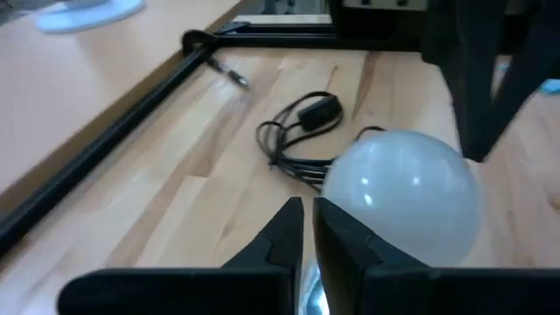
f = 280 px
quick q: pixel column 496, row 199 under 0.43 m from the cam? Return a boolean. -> True
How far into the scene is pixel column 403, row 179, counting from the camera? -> 0.097 m from the camera.
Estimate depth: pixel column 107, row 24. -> Maybe 0.746 m.
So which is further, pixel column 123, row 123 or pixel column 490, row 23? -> Pixel column 123, row 123 is more distant.
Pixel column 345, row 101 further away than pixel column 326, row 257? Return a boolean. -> True
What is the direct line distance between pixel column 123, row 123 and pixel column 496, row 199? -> The distance is about 0.432 m.
